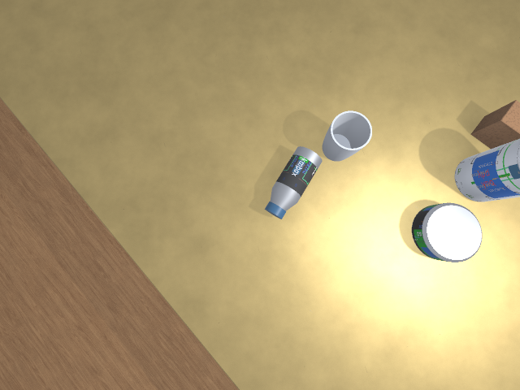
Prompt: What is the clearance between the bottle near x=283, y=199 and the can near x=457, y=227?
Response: 17cm

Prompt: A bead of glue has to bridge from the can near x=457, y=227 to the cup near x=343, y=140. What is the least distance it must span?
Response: 13cm

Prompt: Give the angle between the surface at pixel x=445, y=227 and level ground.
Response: 0 degrees

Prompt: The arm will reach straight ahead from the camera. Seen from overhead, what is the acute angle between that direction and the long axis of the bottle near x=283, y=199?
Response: 36 degrees

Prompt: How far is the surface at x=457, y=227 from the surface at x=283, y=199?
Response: 25cm

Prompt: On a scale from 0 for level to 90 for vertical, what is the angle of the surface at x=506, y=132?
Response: 90 degrees

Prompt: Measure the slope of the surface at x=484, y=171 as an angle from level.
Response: 90 degrees

